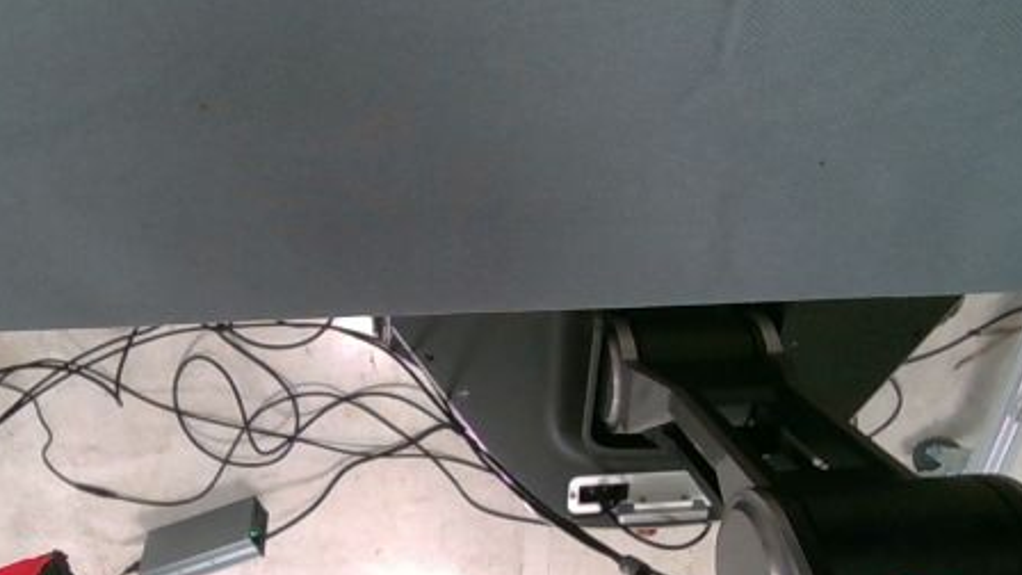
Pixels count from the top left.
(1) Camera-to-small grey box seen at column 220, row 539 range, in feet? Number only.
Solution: 4.7
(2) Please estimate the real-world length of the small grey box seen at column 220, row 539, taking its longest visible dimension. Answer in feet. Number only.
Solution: 0.7
